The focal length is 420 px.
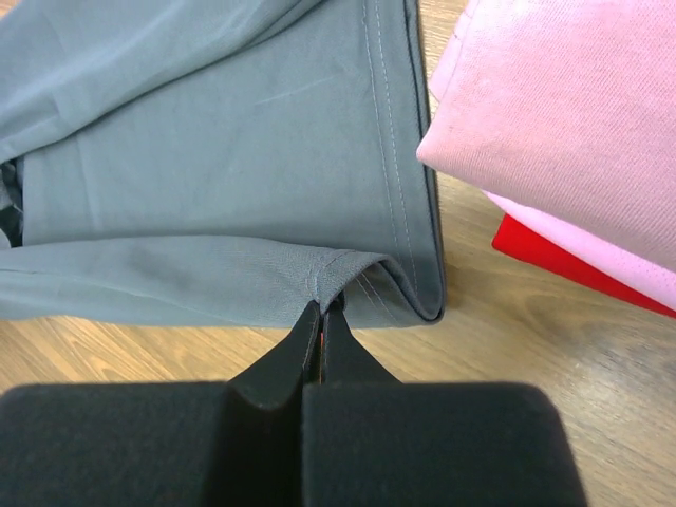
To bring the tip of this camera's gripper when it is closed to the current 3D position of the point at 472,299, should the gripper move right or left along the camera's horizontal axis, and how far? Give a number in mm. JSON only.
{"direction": "right", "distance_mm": 63}

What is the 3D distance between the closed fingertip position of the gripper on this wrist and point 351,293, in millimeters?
39

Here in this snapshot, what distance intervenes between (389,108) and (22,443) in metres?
0.17

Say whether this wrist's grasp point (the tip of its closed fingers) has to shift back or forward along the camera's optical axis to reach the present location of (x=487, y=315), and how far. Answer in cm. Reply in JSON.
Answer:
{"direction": "forward", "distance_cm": 2.9}

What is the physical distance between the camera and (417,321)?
18.7cm

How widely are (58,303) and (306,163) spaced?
8.99 inches

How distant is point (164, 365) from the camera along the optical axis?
0.996ft

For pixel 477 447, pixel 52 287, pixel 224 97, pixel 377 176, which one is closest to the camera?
pixel 477 447

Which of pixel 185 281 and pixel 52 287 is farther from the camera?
pixel 52 287

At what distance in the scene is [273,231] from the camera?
0.23 meters

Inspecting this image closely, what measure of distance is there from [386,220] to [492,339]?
0.07 metres

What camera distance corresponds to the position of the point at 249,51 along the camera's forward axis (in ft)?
0.69

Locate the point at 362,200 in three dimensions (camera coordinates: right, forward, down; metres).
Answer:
(0.010, 0.196, -0.026)

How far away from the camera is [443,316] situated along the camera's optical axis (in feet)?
0.60

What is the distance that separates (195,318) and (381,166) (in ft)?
0.52

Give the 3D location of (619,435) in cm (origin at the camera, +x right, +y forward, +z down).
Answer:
(10.9, 16.1, 7.1)

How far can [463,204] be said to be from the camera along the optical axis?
0.17 m

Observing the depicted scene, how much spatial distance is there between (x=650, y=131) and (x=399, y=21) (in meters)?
0.12

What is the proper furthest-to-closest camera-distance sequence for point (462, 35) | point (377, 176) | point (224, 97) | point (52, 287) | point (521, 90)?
point (52, 287)
point (224, 97)
point (377, 176)
point (462, 35)
point (521, 90)

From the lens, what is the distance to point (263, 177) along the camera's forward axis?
0.728 ft

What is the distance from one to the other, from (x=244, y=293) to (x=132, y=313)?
11.6 centimetres

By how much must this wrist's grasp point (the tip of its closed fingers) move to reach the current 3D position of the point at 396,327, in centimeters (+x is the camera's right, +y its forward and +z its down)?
(3.2, 4.6, 1.4)

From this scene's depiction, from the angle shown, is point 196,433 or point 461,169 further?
point 461,169

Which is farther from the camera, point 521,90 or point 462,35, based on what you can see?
point 462,35

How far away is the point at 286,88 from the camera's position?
0.20 meters

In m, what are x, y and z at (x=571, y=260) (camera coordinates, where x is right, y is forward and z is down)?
(0.076, 0.135, 0.002)

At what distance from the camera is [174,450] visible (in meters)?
0.03
